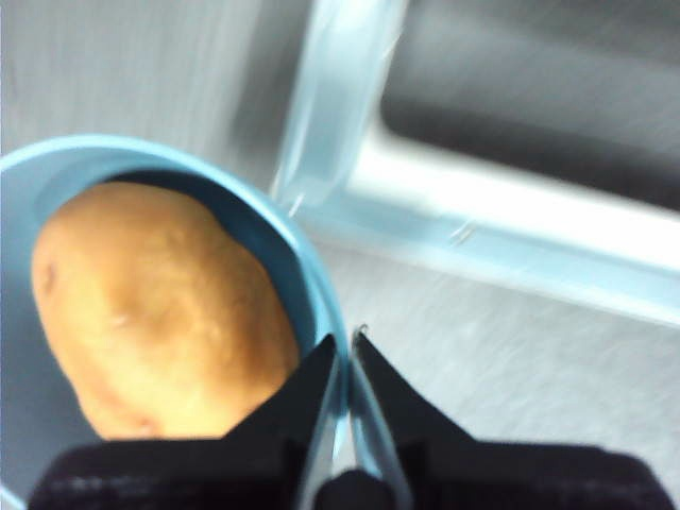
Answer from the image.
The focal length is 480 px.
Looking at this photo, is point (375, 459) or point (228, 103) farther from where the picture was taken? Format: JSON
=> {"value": "point (228, 103)"}
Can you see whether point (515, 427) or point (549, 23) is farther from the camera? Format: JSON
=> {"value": "point (515, 427)"}
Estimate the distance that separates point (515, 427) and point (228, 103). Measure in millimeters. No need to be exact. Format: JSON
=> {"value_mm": 231}
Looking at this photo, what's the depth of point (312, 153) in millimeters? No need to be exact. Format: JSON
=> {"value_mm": 245}
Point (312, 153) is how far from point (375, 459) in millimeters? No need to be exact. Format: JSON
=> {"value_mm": 181}
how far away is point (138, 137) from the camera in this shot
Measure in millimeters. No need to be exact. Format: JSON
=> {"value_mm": 251}
